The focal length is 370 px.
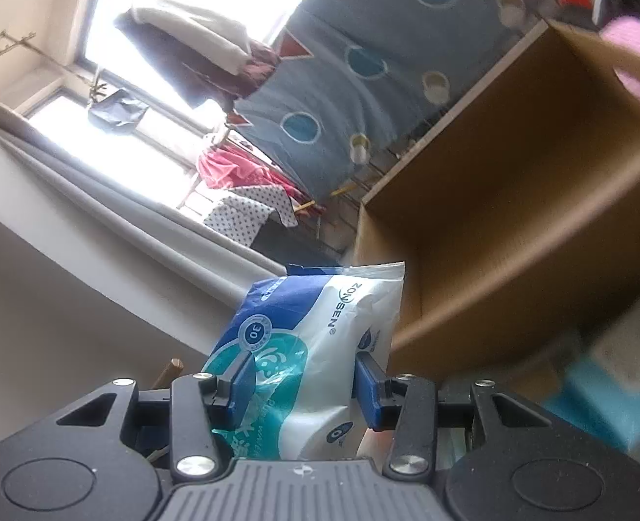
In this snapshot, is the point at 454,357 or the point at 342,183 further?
the point at 342,183

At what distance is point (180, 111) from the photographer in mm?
2178

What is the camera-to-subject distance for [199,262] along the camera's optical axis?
1203 mm

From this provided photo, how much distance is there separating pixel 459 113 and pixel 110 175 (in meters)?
1.248

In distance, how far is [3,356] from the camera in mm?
1120

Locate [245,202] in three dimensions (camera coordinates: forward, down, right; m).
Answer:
(1.553, -0.252, -0.323)

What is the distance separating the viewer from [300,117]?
71.38 inches

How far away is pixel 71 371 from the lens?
49.62 inches

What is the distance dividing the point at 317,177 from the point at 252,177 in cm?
38.5

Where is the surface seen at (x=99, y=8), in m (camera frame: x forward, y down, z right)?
(1.562, -1.593, -1.347)

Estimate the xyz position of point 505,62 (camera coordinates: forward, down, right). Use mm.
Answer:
(333, -225, 212)

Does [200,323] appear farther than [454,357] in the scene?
Yes

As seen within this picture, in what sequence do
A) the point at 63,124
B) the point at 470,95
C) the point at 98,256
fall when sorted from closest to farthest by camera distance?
the point at 470,95 < the point at 98,256 < the point at 63,124

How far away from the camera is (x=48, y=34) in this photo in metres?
1.539

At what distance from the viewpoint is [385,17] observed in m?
1.331

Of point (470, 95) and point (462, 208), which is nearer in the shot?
point (470, 95)

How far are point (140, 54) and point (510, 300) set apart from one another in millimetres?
1532

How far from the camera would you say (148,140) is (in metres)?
2.169

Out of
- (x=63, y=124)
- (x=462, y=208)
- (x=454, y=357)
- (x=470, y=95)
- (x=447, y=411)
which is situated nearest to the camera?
(x=447, y=411)

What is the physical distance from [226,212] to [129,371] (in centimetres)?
79.3

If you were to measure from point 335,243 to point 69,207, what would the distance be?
4.687ft

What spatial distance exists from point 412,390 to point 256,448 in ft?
0.208

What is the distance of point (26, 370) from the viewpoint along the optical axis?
116.2 cm
